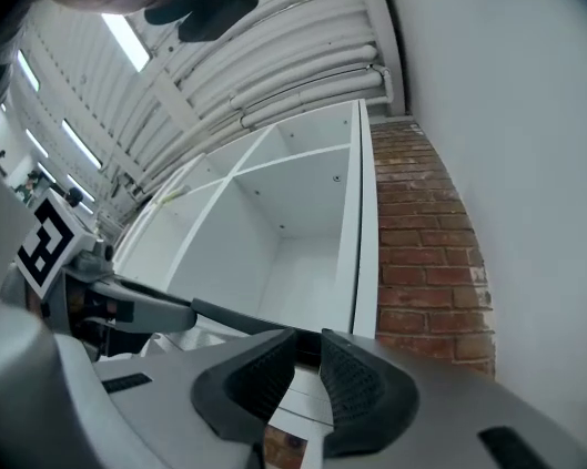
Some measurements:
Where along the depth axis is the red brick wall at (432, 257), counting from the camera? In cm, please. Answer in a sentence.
The camera is separated from the red brick wall at (432, 257) by 37.5 cm.

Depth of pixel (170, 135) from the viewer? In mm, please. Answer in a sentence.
Seen from the camera, pixel (170, 135) lies at a depth of 1752 mm.

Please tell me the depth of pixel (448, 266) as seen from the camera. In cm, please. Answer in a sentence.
The z-distance from the camera to pixel (448, 266) is 33.9 cm.

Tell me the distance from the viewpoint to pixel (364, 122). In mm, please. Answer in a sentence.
The range from the camera to pixel (364, 122) is 291 mm.

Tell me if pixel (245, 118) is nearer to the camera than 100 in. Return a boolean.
true

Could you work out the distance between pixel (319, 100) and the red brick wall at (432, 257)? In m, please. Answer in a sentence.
Pixel (319, 100) and the red brick wall at (432, 257) sit about 1.096 m from each other.

